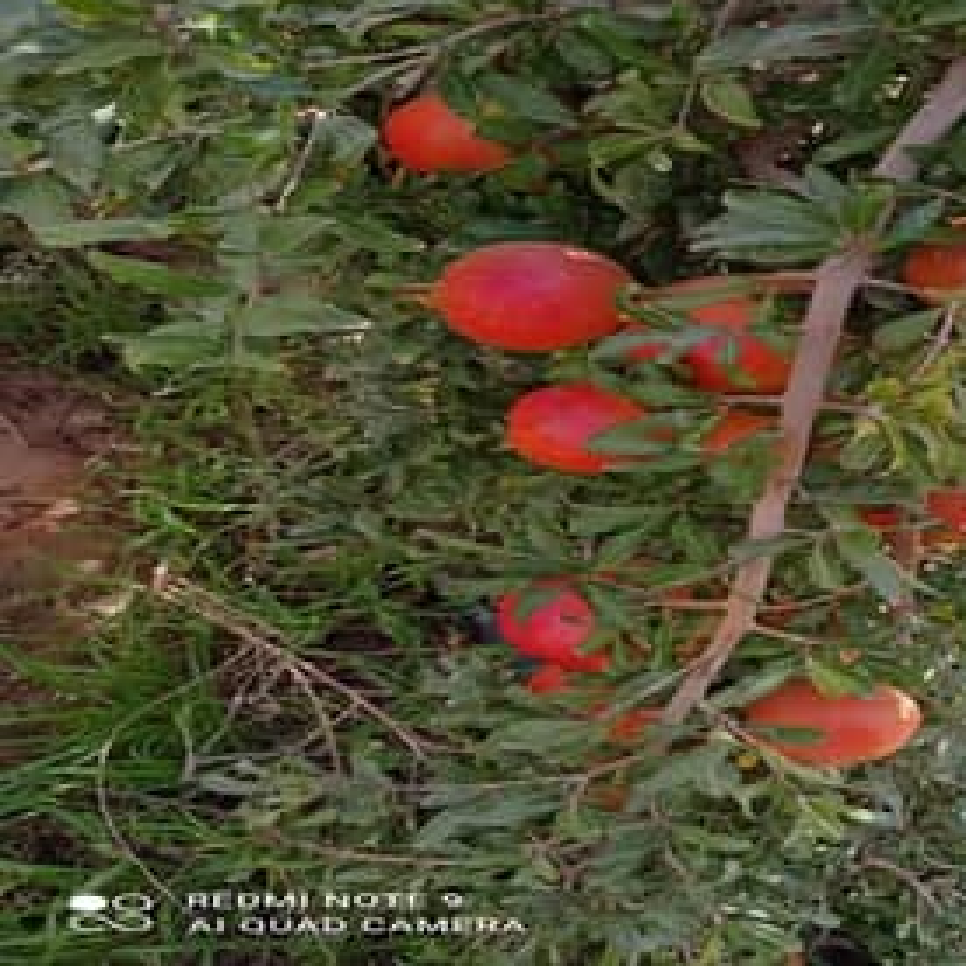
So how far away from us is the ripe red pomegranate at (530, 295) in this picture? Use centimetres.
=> 127.0 centimetres
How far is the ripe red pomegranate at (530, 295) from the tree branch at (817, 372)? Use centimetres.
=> 14.5 centimetres
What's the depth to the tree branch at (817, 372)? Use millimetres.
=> 1229 millimetres
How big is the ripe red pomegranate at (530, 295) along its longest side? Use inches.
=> 3.8 inches
